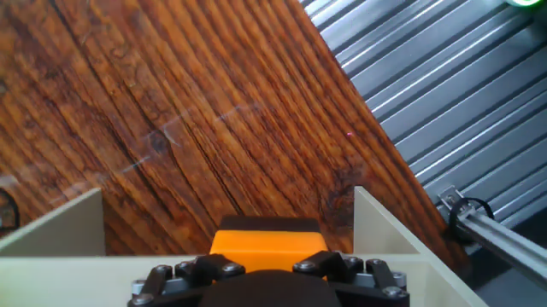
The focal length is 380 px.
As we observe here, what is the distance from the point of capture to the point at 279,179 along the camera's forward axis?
57.8 cm

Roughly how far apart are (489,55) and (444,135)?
13.0 cm

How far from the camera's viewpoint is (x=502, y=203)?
1.962 ft

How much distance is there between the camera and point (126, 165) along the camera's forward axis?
0.567m

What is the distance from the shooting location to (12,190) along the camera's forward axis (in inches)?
22.26

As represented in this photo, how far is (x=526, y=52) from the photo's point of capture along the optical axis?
22.25 inches

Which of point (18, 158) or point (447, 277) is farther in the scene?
point (18, 158)

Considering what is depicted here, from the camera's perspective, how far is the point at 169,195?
576mm

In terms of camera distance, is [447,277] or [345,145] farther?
[345,145]

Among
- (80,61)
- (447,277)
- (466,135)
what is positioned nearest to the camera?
(447,277)

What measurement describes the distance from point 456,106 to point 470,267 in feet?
0.840

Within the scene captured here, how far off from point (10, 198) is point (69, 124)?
142 millimetres

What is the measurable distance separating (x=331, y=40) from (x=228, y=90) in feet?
0.536

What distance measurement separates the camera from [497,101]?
575 millimetres

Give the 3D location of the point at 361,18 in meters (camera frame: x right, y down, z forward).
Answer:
(0.121, -0.187, 0.549)

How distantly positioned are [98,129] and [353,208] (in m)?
0.393

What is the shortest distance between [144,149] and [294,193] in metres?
0.231

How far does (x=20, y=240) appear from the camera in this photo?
0.373 metres

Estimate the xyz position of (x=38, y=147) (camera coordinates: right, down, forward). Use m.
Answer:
(-0.342, -0.003, 0.558)

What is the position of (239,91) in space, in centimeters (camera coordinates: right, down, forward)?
(-5.3, -8.4, 55.7)

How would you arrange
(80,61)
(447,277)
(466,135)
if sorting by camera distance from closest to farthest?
(447,277) → (80,61) → (466,135)

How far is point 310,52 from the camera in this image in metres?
0.553
